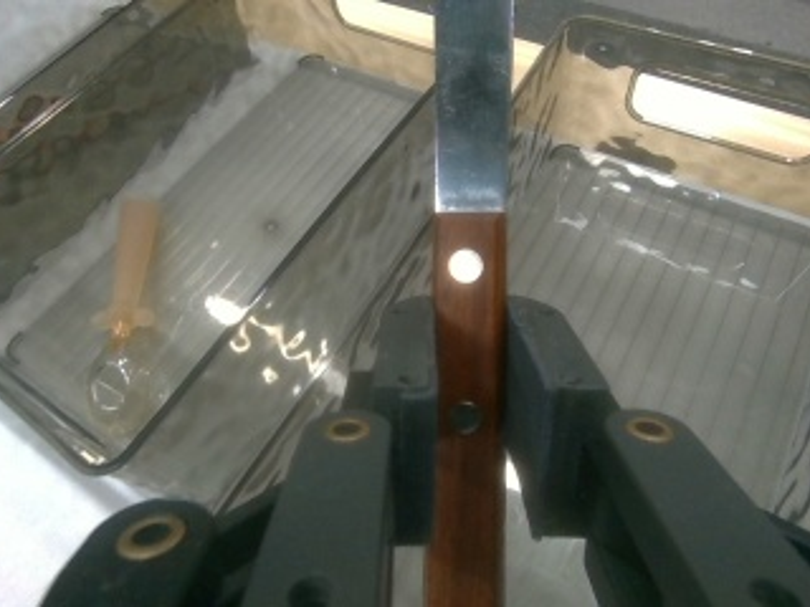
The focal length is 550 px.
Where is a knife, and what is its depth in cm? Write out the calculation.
Position in the image: (467, 314)
Opposite edges: (433, 302), (504, 304)
Size in pixels = √((504 − 433)² + (304 − 302)²) = 71 px
True size ≈ 1.2 cm
Depth = focal length × true size ÷ size in pixels = 550 × 1.2 ÷ 71 = 9.3 cm
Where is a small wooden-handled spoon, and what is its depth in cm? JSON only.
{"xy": [122, 314], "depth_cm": 25.9}
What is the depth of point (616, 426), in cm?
7.0
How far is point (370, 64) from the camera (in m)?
0.347
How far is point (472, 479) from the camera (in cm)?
8.9
